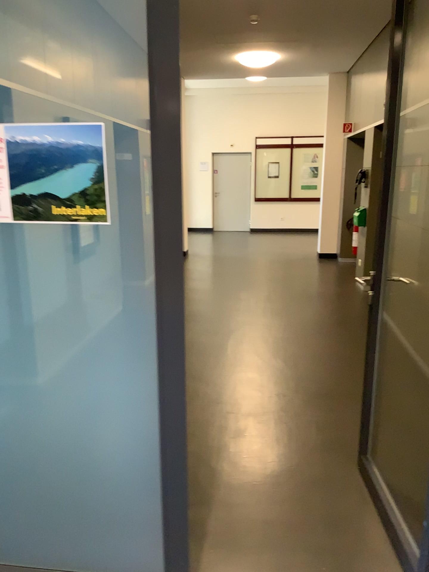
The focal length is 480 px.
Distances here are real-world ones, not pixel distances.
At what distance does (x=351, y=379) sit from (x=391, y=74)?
7.46ft

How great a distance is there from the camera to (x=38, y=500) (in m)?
1.75

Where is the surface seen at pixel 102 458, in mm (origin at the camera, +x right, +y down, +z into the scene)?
(-386, 621, 1659)

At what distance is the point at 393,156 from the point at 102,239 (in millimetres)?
1388

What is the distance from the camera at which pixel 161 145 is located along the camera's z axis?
1.35 m

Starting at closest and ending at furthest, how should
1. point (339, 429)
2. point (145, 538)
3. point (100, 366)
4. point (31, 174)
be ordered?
point (31, 174) → point (100, 366) → point (145, 538) → point (339, 429)

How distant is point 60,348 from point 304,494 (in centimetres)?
148

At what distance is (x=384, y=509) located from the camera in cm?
221

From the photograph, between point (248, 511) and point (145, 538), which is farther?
point (248, 511)

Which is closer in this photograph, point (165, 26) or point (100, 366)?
point (165, 26)

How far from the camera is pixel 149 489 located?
1.68 meters

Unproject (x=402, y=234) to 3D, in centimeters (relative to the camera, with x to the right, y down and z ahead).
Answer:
(89, -21, 226)

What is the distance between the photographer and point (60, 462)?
168 centimetres

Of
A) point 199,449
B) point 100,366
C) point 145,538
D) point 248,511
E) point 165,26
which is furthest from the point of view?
point 199,449

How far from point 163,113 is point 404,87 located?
4.17 ft

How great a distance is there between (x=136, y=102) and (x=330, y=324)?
3933mm

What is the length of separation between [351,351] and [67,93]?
3.48 meters

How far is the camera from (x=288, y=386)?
3.52 m

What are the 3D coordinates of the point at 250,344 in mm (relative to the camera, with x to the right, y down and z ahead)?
(334, 587, 4344)

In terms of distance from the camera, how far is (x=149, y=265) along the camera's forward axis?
1433mm

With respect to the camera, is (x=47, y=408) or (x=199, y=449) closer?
(x=47, y=408)

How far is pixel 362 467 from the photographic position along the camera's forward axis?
8.27 feet

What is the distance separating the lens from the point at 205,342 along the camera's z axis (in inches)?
172
